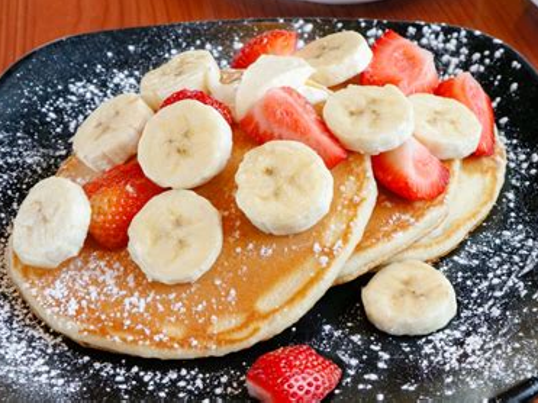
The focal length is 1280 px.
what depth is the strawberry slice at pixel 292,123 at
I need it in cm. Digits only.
42.6

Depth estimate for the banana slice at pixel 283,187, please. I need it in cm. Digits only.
41.1

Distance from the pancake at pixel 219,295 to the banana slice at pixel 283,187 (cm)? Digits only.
4.0

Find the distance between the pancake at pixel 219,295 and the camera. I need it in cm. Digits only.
40.6

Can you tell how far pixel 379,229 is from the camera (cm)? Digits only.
42.5

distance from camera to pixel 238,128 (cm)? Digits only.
43.9

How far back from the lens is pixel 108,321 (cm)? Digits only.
40.3

